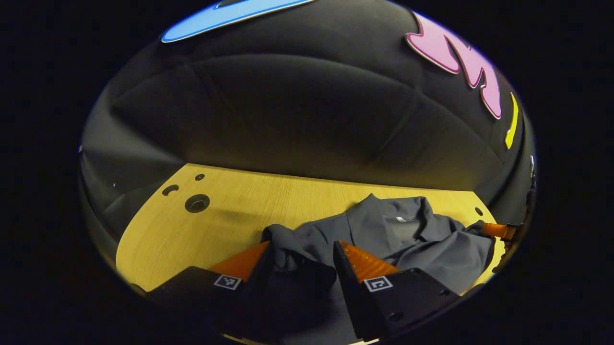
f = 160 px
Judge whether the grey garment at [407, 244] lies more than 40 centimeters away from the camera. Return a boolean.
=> False
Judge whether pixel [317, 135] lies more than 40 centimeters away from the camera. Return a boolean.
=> False
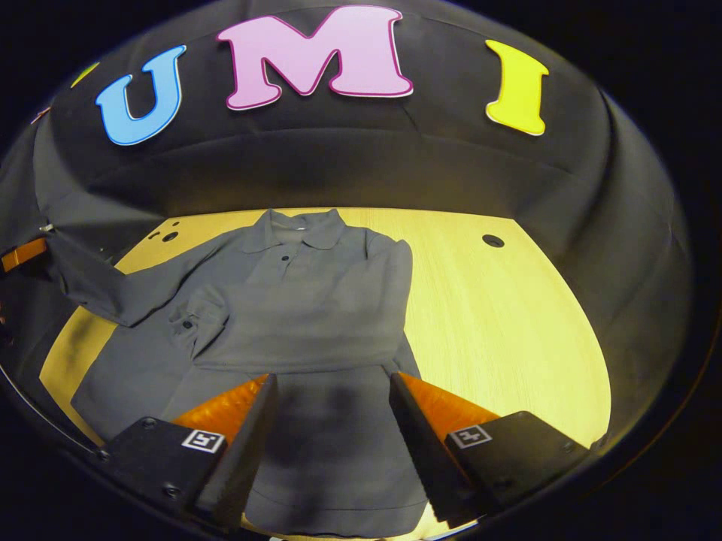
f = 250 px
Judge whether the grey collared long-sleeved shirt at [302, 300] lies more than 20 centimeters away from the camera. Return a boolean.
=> True
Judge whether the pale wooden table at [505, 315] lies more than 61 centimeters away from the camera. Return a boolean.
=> False
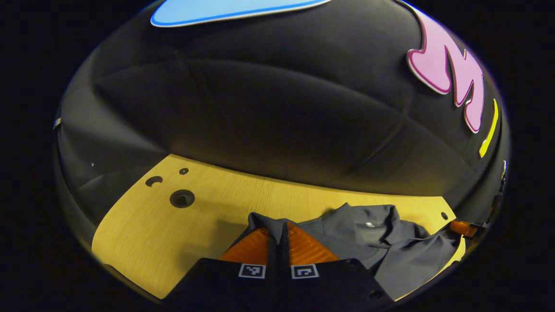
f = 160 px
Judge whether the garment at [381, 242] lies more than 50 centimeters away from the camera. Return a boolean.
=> False
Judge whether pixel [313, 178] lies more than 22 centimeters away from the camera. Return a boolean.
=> True
